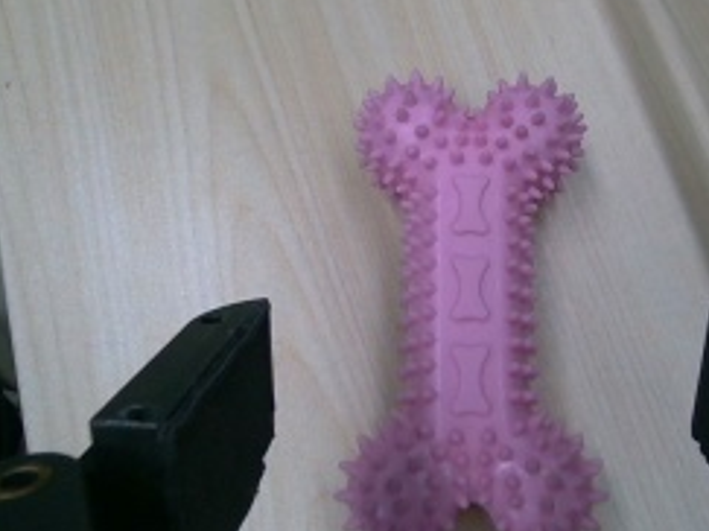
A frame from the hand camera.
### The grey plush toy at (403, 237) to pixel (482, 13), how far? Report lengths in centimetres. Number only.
No grey plush toy in view

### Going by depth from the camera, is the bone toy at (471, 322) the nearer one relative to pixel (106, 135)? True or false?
True

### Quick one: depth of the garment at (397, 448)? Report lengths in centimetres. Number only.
Garment not visible

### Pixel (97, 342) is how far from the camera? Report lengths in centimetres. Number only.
17.9

